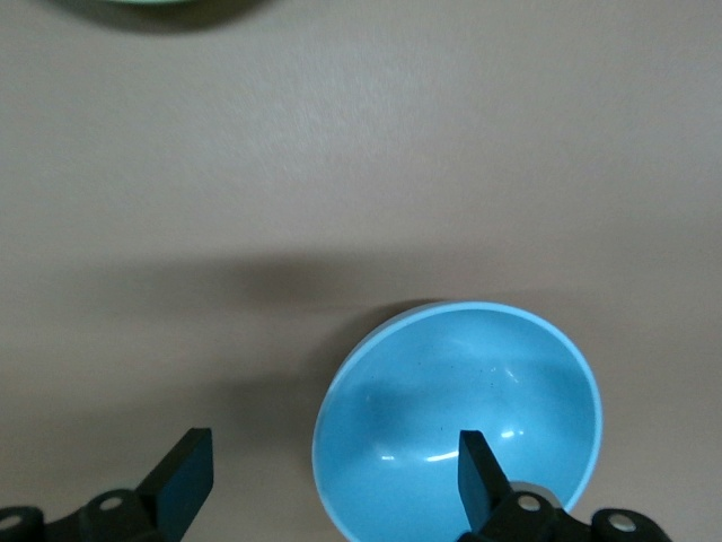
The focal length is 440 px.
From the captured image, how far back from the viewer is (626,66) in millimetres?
224

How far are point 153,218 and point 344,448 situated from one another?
0.478ft

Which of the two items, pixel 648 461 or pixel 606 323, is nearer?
pixel 606 323

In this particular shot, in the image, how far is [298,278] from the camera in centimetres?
22.4

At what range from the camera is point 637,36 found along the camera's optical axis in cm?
22.2

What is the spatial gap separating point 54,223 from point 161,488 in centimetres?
15.3

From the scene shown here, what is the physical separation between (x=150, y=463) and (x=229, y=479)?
43 millimetres

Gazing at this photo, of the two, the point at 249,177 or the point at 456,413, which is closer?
the point at 249,177

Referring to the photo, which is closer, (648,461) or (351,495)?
(351,495)

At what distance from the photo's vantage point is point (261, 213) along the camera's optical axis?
21.6 centimetres

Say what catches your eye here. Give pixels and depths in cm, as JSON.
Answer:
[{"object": "blue bowl", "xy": [474, 374], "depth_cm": 23.5}]

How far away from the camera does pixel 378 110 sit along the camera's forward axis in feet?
0.700

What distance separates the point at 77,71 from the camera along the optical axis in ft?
0.637

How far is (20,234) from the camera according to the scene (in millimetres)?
204

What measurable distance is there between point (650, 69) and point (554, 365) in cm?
16.2

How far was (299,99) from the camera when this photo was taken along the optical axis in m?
0.208

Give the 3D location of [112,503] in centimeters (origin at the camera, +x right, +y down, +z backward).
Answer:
(-6.1, 5.5, -10.4)

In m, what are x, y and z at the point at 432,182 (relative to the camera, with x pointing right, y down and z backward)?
(0.035, -0.048, -0.223)
